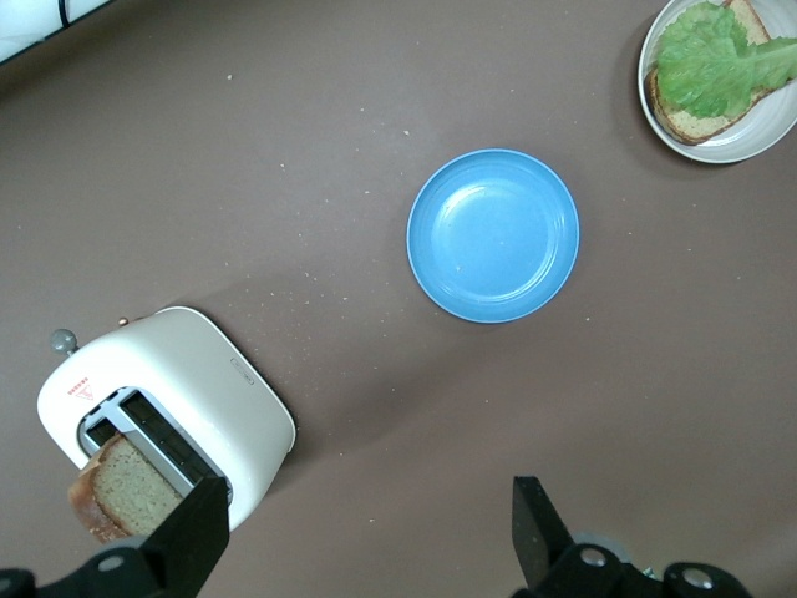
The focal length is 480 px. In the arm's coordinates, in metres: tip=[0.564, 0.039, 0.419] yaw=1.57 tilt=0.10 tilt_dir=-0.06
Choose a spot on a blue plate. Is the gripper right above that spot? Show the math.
Blue plate: pixel (493, 218)
Going straight down, the gripper lands at: (395, 291)
Offset right in the picture ≈ 0.116 m
Offset up in the picture ≈ 0.085 m
Picture right, in the arm's axes = (cos(yaw), sin(yaw)) = (cos(1.57), sin(1.57)) = (0.001, 1.000)
Picture up, in the arm's axes = (-sin(yaw), cos(yaw)) = (-1.000, 0.001)
Move = offset right × picture right + offset up × picture up = 0.116 × (0.001, 1.000) + 0.085 × (-1.000, 0.001) = (-0.085, 0.116) m
Target = tip + move = (0.564, 0.039) + (-0.085, 0.116) = (0.479, 0.155) m
Distance to move = √((-0.085)² + 0.116²) = 0.144 m
Lined up (within 0.02 m)? 0.144 ≥ 0.02, so no
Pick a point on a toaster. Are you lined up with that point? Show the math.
Toaster: pixel (165, 380)
Going straight down, the gripper lands at: (395, 291)
Offset right in the picture ≈ -0.208 m
Offset up in the picture ≈ -0.053 m
Picture right, in the arm's axes = (cos(yaw), sin(yaw)) = (cos(1.57), sin(1.57)) = (0.001, 1.000)
Picture up, in the arm's axes = (-sin(yaw), cos(yaw)) = (-1.000, 0.001)
Move = offset right × picture right + offset up × picture up = -0.208 × (0.001, 1.000) + (-0.053) × (-1.000, 0.001) = (0.053, -0.208) m
Target = tip + move = (0.564, 0.039) + (0.053, -0.208) = (0.617, -0.169) m
Distance to move = √(0.053² + (-0.208)²) = 0.215 m
Lined up (within 0.02 m)? 0.215 ≥ 0.02, so no
